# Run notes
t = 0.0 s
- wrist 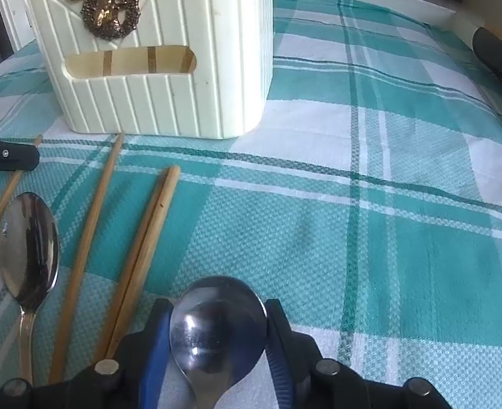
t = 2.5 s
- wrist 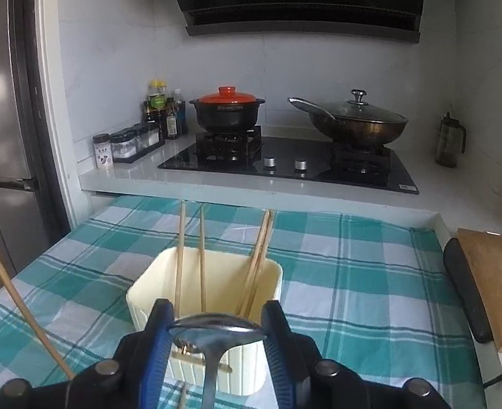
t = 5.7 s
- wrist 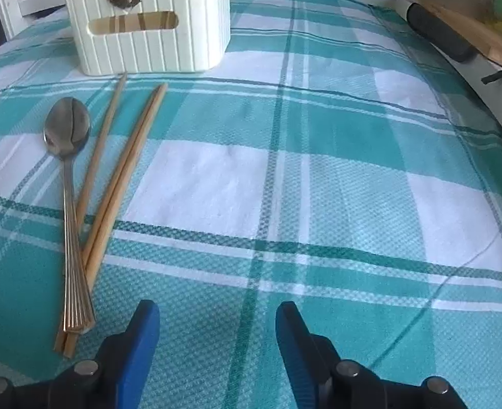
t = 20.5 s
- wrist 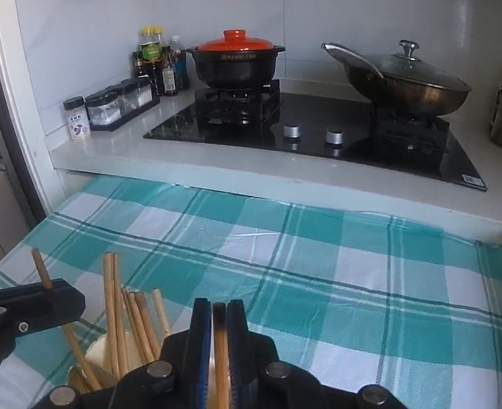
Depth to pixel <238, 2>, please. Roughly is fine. Approx. 0.87 m.
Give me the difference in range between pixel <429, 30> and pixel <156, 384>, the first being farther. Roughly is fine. Approx. 0.67 m.
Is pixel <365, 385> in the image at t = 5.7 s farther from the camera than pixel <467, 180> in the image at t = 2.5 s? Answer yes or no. No.
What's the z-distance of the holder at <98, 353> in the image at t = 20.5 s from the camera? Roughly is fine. Approx. 0.19 m.
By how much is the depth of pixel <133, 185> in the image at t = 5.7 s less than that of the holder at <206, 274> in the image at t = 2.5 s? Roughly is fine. 0.22 m.
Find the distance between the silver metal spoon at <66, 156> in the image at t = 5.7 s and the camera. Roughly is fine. Approx. 0.20 m.
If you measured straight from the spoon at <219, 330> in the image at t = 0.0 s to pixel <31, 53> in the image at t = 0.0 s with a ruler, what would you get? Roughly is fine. Approx. 0.58 m.
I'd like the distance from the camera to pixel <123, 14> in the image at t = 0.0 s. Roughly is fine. Approx. 0.14 m.
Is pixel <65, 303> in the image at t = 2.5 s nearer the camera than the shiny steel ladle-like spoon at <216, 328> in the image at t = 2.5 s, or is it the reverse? The shiny steel ladle-like spoon at <216, 328> in the image at t = 2.5 s.
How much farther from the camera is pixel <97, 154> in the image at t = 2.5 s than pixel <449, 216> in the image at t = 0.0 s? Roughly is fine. 0.74 m.
